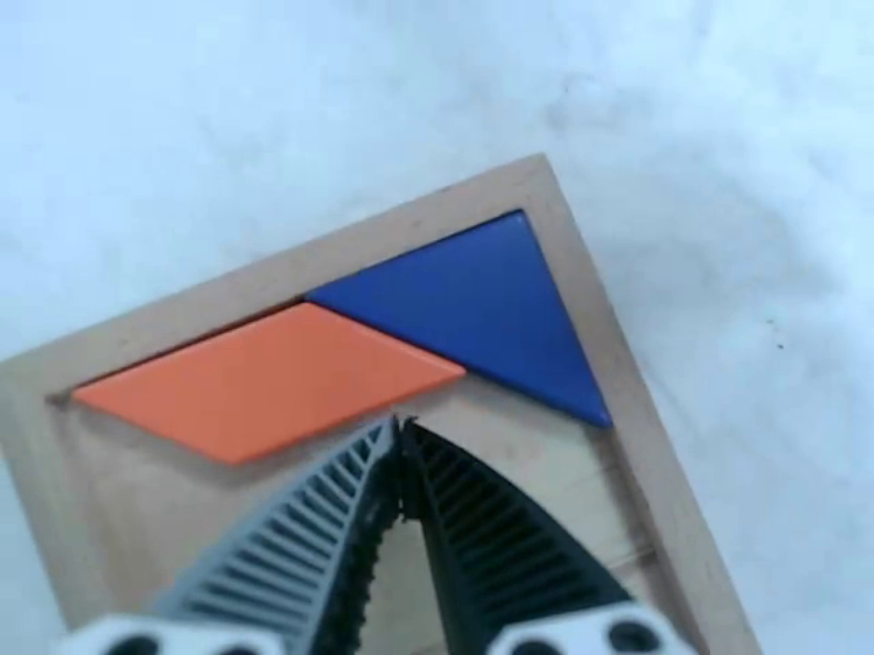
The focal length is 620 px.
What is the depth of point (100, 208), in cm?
13.0
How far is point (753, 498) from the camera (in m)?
0.133
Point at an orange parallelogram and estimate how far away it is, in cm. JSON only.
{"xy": [266, 380], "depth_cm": 11.8}
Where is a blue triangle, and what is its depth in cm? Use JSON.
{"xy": [478, 307], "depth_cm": 12.4}
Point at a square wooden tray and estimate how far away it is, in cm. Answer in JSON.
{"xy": [642, 450], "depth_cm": 12.7}
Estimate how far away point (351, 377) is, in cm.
12.0
